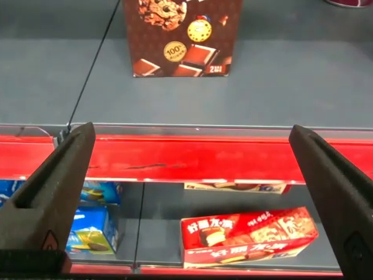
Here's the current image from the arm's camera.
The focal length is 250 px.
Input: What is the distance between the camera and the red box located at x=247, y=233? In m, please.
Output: 0.47
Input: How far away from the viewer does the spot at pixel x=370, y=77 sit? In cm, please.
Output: 32
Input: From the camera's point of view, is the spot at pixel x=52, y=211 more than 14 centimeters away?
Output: No
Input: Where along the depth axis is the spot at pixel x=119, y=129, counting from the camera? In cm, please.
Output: 26
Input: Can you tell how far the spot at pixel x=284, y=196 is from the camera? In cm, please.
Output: 60
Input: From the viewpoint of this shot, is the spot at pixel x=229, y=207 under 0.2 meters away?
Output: No
